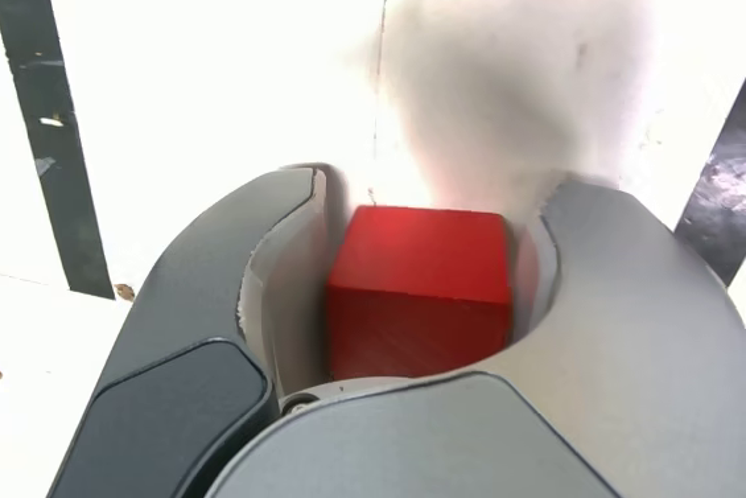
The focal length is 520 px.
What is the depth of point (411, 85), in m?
0.127
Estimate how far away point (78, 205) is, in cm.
17.3
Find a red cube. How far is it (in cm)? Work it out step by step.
Location: (419, 292)
Endpoints: (327, 293), (509, 287)
Apparent size = √((509 − 327)² + (293 − 287)²) = 182 px
Actual size ≈ 3.9 cm
Distance = focal length × actual size ÷ apparent size = 520 × 3.9 ÷ 182 = 11.1 cm
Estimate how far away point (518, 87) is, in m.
0.121
